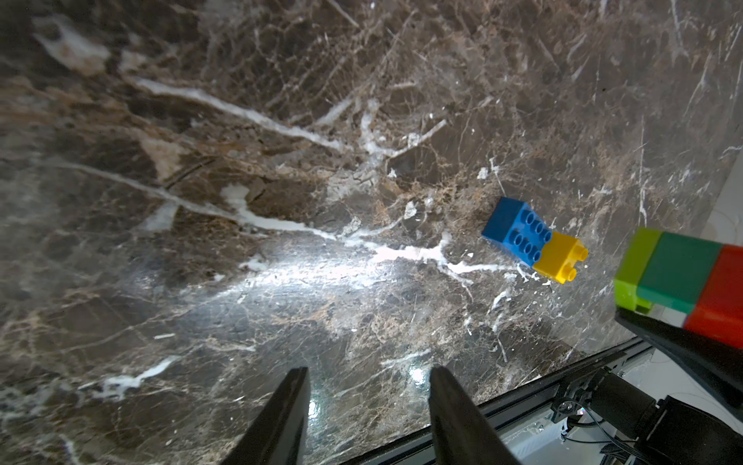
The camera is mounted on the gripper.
Say whether the marble at (x=281, y=161) is less than 4 centimeters from the pincer tips. Yes or no?
No
Give the lateral move that would center the gripper on the smaller yellow brick at (x=560, y=257). Report lengths in centimeters. Tell me briefly.
14.7 centimeters right, more or less.
Relative to the hand, does the blue brick at (x=514, y=227) fall on the left or right? Tell me briefly.
Pretty sure it's right.
With 20 centimeters more along my pointing direction, would I still be short of the blue brick at (x=514, y=227)? Yes or no?
No
